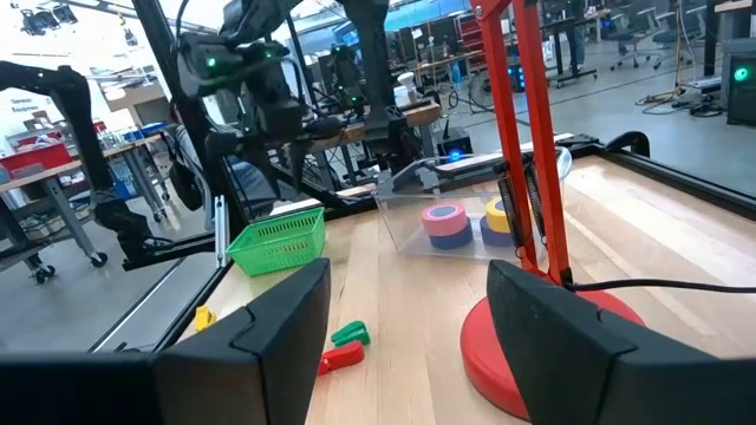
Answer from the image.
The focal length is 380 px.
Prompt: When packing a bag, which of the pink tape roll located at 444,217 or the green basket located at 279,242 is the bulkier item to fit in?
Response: the green basket

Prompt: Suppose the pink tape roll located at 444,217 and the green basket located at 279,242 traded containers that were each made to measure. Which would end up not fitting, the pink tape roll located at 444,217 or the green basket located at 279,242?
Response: the green basket

